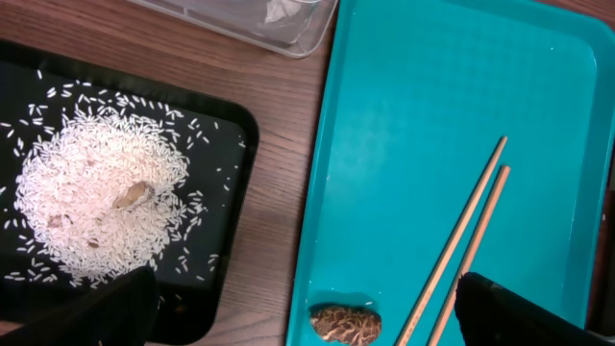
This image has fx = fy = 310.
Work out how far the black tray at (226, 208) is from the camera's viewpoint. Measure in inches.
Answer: Roughly 10.6 in from the viewpoint.
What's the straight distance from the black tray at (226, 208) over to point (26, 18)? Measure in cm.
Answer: Straight line: 21.5 cm.
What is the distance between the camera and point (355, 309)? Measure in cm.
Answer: Maybe 27.7 cm.
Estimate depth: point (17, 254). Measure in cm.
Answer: About 24.3 cm from the camera.
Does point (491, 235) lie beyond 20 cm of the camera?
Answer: yes
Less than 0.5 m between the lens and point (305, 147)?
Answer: yes
